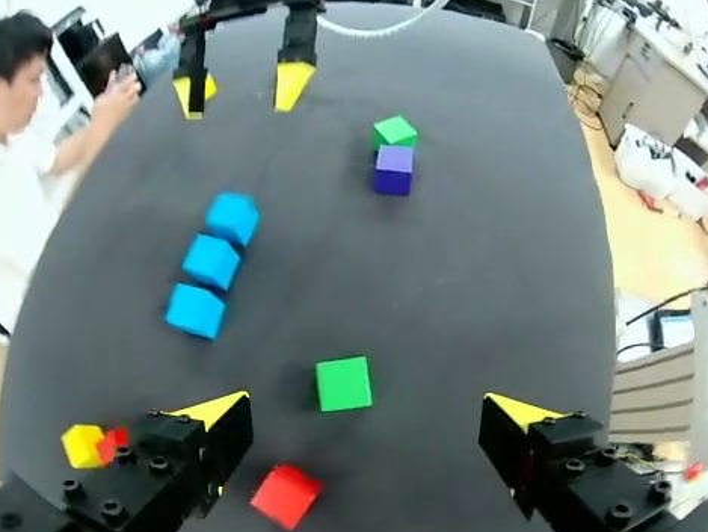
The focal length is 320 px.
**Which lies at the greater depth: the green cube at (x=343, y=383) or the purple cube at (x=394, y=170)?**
the purple cube

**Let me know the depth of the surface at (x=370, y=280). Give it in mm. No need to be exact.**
roughly 241 mm

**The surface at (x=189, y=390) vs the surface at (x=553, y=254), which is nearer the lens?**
the surface at (x=189, y=390)

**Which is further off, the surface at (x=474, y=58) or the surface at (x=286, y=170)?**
the surface at (x=474, y=58)

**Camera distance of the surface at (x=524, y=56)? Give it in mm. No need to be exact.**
roughly 395 mm

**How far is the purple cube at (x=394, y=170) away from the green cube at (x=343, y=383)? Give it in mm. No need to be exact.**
roughly 166 mm

